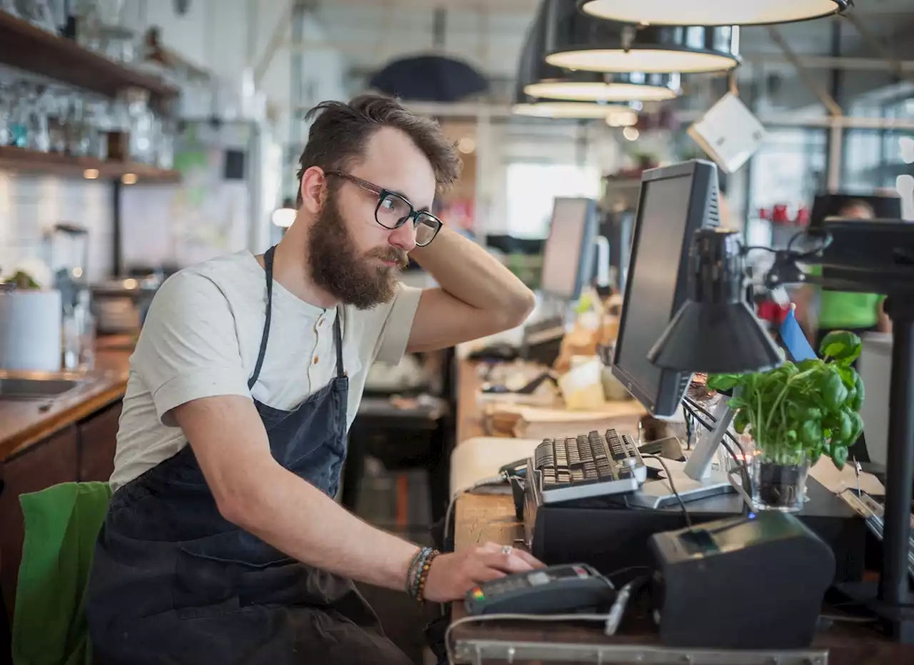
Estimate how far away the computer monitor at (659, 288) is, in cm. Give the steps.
Edges: (692, 160), (651, 414)
Actual size ≈ 39.4 cm
Size in pixels = √((692 - 651)² + (414 - 160)²) = 257 px
Focal length ≈ 1080 px
Distance = focal length · actual size / size in pixels = 1080 · 39.4 / 257 = 165.6 cm
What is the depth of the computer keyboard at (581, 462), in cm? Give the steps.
Edges: (530, 472), (642, 457)
Actual size ≈ 16.8 cm
Size in pixels = √((642 - 530)² + (472 - 457)²) = 113 px
Distance = focal length · actual size / size in pixels = 1080 · 16.8 / 113 = 160.6 cm
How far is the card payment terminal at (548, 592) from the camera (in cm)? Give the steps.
Edges: (464, 598), (614, 586)
Actual size ≈ 19.0 cm
Size in pixels = √((614 - 464)² + (598 - 586)²) = 150 px
Distance = focal length · actual size / size in pixels = 1080 · 19.0 / 150 = 136.8 cm
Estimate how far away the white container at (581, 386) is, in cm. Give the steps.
Edges: (580, 356), (580, 409)
Actual size ≈ 15.2 cm
Size in pixels = 409 - 356 = 53 px
Distance = focal length · actual size / size in pixels = 1080 · 15.2 / 53 = 309.7 cm
